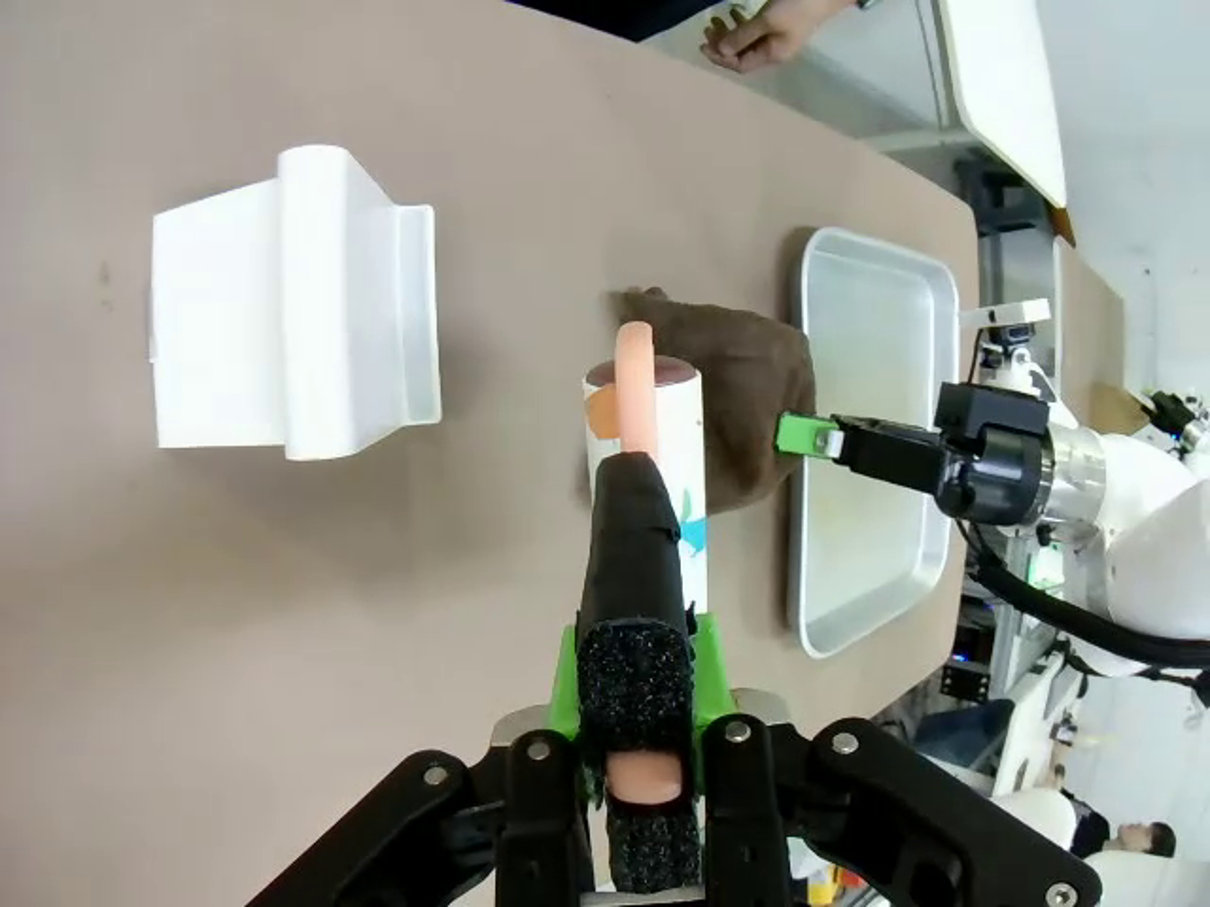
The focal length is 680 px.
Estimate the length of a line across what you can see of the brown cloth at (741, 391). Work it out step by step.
Actual size ~ 12.5 cm
Edges: (702, 305), (782, 480)
Apparent size = sqrt((782 - 702)**2 + (480 - 305)**2) = 192 px
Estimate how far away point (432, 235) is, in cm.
31.0
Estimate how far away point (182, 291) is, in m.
0.234
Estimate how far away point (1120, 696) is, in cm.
288.0
